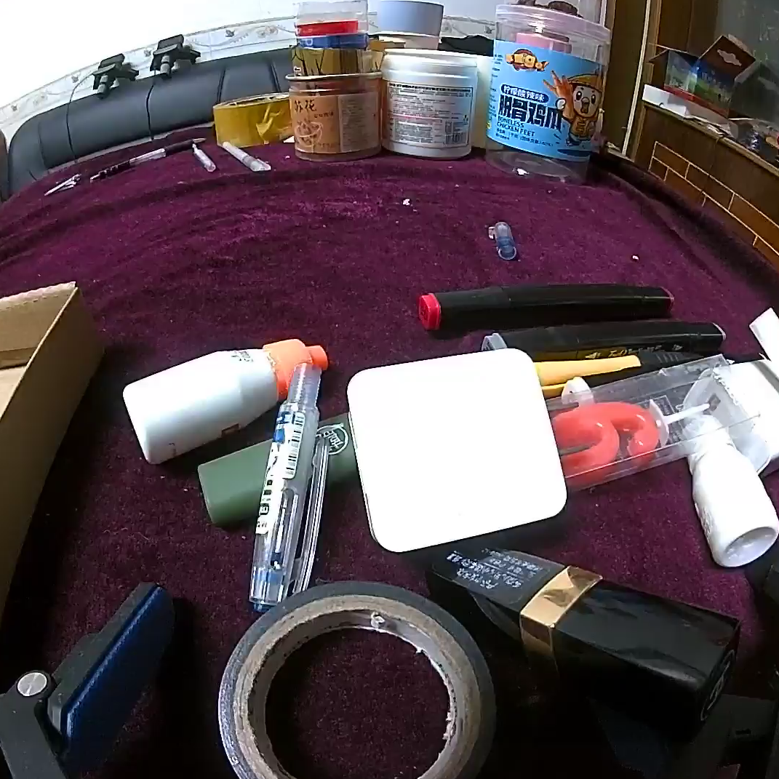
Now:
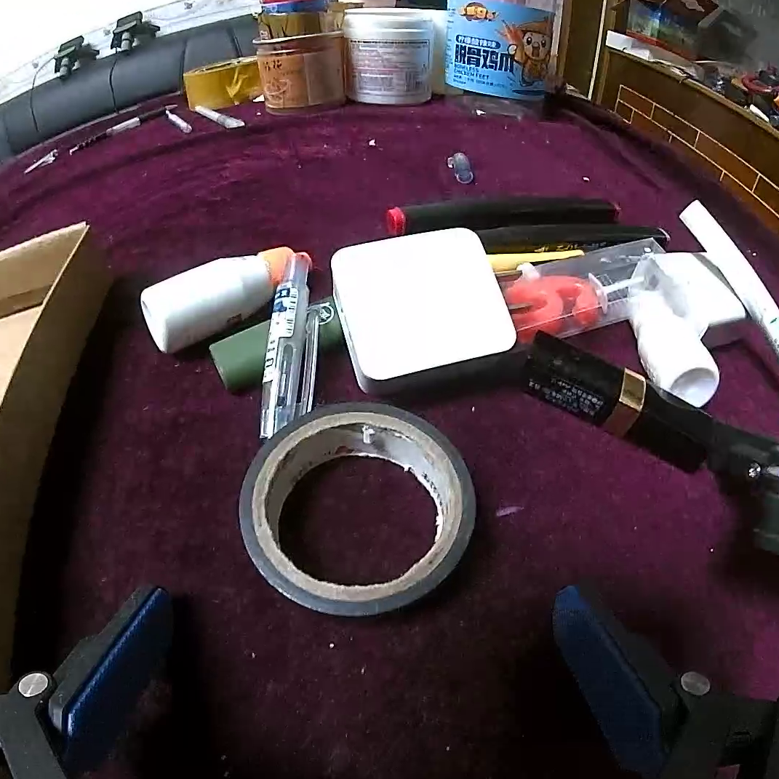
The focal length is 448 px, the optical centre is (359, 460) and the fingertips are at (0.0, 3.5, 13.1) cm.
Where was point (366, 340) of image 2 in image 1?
[381, 503]
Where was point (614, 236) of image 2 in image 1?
[669, 336]
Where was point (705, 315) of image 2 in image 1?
[767, 448]
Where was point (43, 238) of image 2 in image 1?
[31, 293]
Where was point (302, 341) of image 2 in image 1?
[307, 481]
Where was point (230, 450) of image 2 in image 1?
[214, 604]
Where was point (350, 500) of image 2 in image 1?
[352, 681]
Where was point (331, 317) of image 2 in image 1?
[344, 445]
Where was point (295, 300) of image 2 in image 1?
[301, 428]
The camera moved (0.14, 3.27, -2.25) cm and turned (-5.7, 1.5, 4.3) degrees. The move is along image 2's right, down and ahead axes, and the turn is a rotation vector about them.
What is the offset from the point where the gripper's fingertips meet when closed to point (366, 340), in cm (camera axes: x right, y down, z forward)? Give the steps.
Same point in image 1: (381, 503)
Lens distortion: small
Corrected for the turn = (381, 503) rotated by (5.7, -1.5, -4.3) degrees = (371, 457)
Parallax in y = 457 - 340 = 117 px
Pixels from centre = 457 - 460 = -3 px
Depth = (focal length * move down - pixels from centre * move ahead) / parallax = (448 * 3.27 - (-3) * (-2.25)) / 117 = (1464.96 - 6.75) / 117 = 1458.21 / 117 = 12.5 cm
Right of the camera = (x - centre x) * depth / focal length = (366 - 359) * 12.5 / 448 = 0.2 cm
Down from the camera = (y - centre y) * depth / focal length = (340 - 460) * 12.5 / 448 = -3.3 cm
From the fingertips = (right, down, depth) - fingertips = (0.2, -3.3, 12.5) - (0.0, 3.5, 13.1) = (0.2, -6.8, -0.6) cm
Would the fingertips close on that exact spot? no
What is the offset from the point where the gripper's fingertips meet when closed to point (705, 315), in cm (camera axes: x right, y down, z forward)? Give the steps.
Same point in image 1: (767, 448)
Lens distortion: too large to triangulate
Estimated depth ~ 13.5 cm
Right of the camera ~ 14.1 cm
Down from the camera ~ -5.9 cm
From the fingertips = (right, down, depth) - fingertips = (14.1, -5.9, 13.5) - (0.0, 3.5, 13.1) = (14.1, -9.4, 0.4) cm
Would the fingertips close on that exact spot? no
